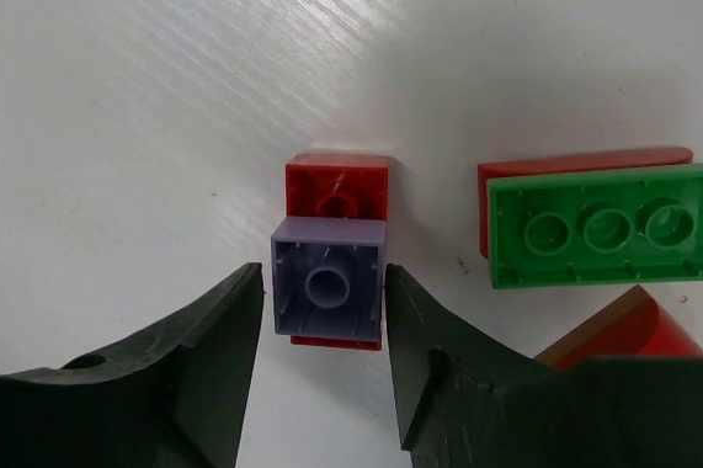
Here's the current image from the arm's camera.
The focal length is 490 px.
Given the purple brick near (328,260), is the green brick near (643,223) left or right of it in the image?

Right

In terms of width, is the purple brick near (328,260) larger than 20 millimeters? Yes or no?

Yes

